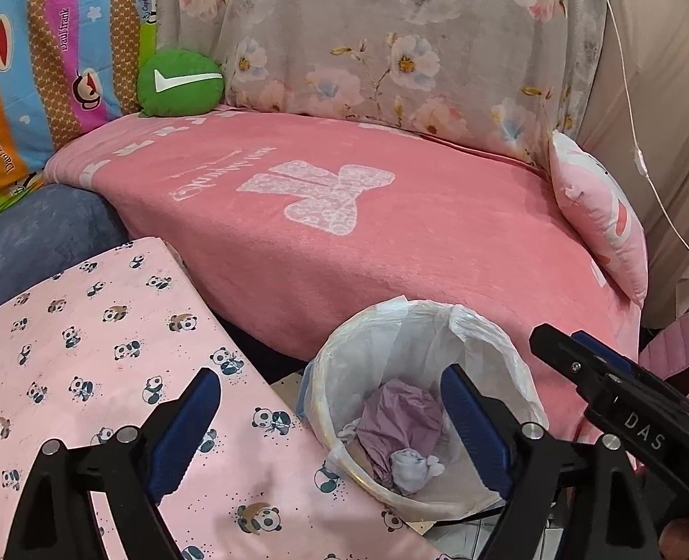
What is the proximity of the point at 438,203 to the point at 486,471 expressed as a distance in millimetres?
511

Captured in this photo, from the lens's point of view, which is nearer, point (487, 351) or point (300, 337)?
point (487, 351)

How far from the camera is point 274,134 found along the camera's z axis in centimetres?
74.3

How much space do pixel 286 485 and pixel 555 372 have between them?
362mm

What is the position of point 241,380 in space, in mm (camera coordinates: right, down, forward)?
(-99, 97, 278)

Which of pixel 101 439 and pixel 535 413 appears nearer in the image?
pixel 101 439

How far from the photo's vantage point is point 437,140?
0.868m

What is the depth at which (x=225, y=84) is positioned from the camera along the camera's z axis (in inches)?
37.99

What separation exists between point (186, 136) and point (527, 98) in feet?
3.131

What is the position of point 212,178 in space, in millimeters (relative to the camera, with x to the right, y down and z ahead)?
(-235, -184, 501)

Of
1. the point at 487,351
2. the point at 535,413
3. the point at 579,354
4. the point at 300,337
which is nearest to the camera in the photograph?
the point at 579,354

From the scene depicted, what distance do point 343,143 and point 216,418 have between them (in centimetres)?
67.1

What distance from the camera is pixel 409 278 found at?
0.371 m

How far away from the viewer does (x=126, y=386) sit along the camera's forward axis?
242mm

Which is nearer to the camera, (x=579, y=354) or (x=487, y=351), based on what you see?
(x=579, y=354)

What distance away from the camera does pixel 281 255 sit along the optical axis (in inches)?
16.18

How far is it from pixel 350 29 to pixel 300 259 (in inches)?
30.53

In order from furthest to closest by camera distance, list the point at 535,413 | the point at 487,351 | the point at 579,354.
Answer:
the point at 487,351
the point at 535,413
the point at 579,354

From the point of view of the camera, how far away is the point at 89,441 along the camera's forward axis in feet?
0.612

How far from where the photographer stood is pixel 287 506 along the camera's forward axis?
19.4 centimetres

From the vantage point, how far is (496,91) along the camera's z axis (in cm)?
67.8

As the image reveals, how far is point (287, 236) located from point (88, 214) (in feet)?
1.751

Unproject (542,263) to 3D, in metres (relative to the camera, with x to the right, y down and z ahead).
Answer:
(0.326, -0.029, 0.434)
